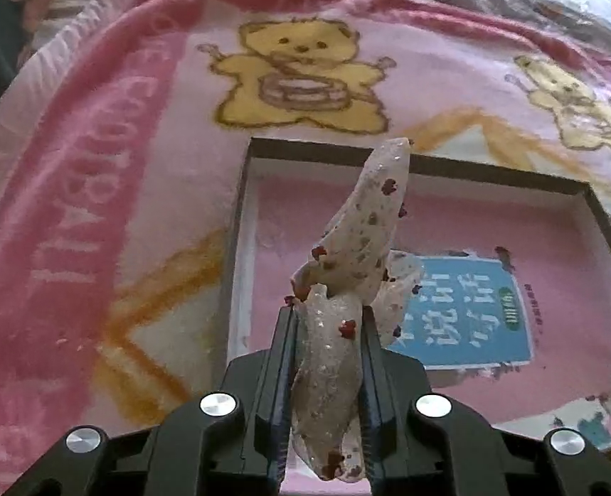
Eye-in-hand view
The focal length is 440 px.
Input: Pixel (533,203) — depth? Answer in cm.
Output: 34.7 centimeters, roughly.
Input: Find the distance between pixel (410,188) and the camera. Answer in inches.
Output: About 13.1 inches.
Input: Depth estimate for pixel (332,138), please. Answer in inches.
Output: Approximately 14.5 inches.
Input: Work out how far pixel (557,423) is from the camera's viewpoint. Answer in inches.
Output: It's about 9.4 inches away.
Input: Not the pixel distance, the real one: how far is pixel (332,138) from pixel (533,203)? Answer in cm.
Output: 18.7 centimeters or so.
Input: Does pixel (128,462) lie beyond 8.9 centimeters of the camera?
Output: No
